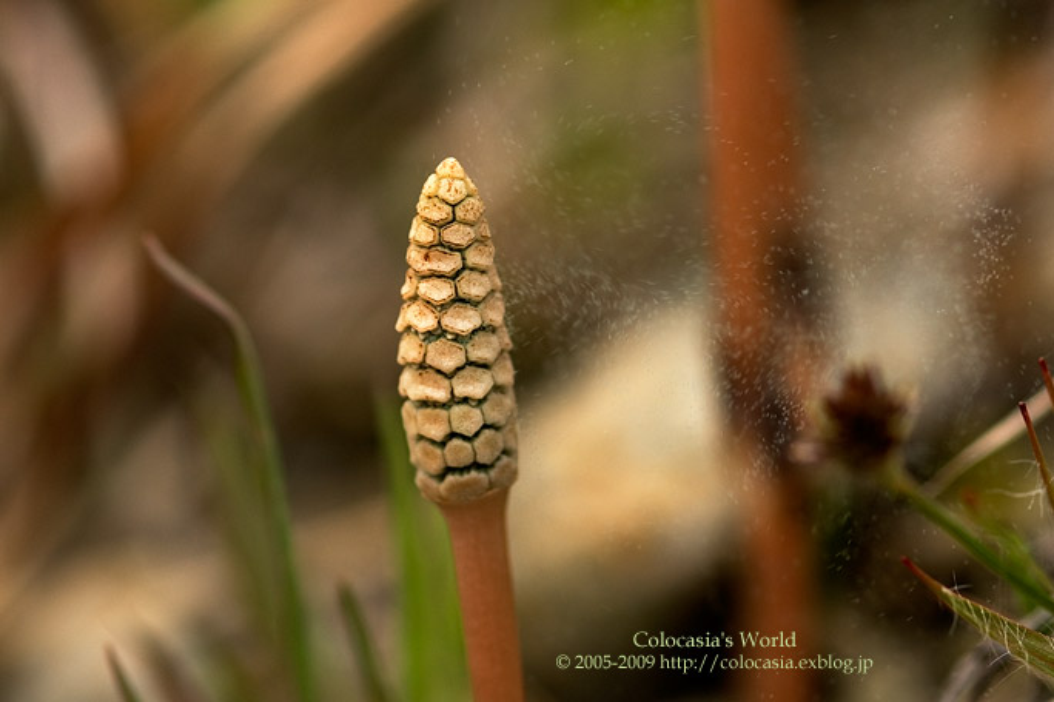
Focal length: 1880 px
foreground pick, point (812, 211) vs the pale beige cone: The pale beige cone
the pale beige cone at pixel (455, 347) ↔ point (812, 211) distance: 5.6 cm
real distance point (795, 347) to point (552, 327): 2.6 cm
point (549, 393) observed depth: 19.7 cm
